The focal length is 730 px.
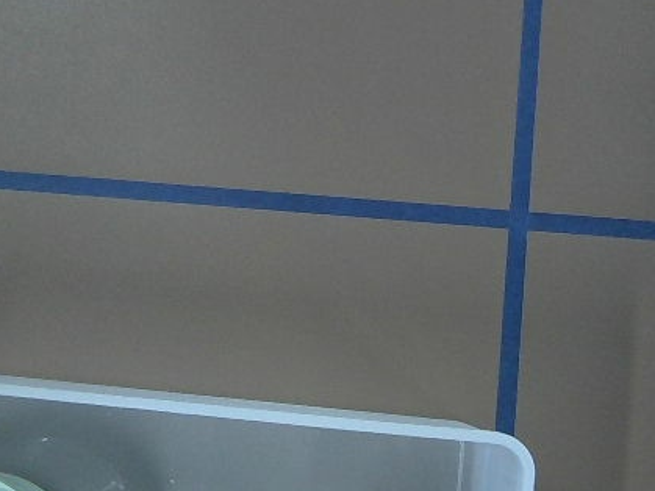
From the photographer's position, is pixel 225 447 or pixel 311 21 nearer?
pixel 225 447

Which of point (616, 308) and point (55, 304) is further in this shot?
point (55, 304)

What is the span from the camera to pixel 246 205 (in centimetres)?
39.1

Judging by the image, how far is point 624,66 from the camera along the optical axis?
0.381 metres

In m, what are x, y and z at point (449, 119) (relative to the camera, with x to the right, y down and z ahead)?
(0.065, -0.067, 0.386)

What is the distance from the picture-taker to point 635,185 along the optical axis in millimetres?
373

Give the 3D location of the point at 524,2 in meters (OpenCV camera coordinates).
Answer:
(0.106, -0.131, 0.390)

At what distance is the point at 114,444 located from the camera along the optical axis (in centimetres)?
38.0

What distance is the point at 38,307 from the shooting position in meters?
0.394

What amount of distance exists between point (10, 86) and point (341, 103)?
0.182 metres

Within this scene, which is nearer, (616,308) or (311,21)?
(616,308)

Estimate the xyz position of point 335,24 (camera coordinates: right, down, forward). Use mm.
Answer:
(4, -120, 398)

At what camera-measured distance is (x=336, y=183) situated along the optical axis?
1.272 ft

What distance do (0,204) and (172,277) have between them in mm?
103

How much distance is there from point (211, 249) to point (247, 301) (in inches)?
1.33

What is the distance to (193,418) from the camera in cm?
37.8

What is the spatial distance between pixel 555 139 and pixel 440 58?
0.076 m

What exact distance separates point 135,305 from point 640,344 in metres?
0.263

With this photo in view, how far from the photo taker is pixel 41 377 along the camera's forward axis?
0.390m

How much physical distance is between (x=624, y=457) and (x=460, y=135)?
18.6cm

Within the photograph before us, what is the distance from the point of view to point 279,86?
397 mm
